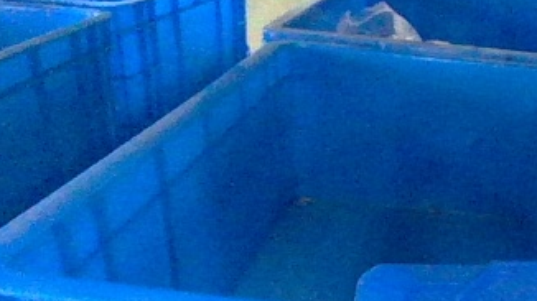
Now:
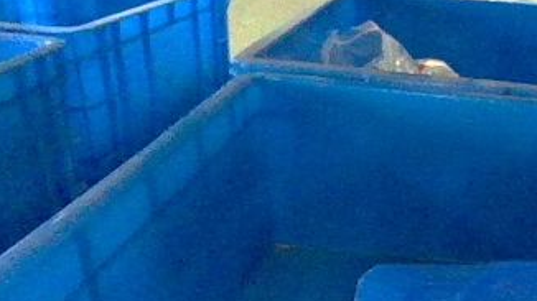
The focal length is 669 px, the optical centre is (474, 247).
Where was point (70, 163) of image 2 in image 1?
[112, 125]
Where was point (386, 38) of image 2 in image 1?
[396, 18]
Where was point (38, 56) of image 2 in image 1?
[90, 25]
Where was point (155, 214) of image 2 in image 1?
[208, 148]
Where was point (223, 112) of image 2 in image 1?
[259, 69]
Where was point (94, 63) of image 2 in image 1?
[132, 36]
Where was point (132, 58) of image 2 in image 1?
[164, 34]
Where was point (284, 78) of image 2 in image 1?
[309, 44]
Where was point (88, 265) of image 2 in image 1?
[161, 179]
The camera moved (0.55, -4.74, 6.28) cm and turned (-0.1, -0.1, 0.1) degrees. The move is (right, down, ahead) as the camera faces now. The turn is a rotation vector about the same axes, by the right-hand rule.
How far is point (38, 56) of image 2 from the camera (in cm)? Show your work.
Same point in image 1: (90, 25)
Lens distortion: small
Corrected for the turn = (90, 25) rotated by (0.1, 0.1, -0.1) degrees = (91, 25)
Shift in x = 91 - 38 = 53 px
Pixels from centre = 91 - 474 = -383 px
Depth = (focal length × move right - pixels from centre × move ahead) / shift = (669 × 0.55 - (-383) × 6.28) / 53 = (367.95 - (-2405.24)) / 53 = 2773.19 / 53 = 52.3 cm
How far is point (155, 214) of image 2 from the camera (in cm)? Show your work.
Same point in image 1: (208, 148)
Lens distortion: small
Corrected for the turn = (208, 148) rotated by (0.1, 0.1, -0.1) degrees = (209, 147)
Shift in y = 147 - 214 = -67 px
Pixels from centre = 147 - 247 = -100 px
Depth = (focal length × move down - pixels from centre × move ahead) / shift = (669 × (-4.74) - (-100) × 6.28) / (-67) = (-3171.06 - (-628)) / (-67) = -2543.06 / (-67) = 38.0 cm
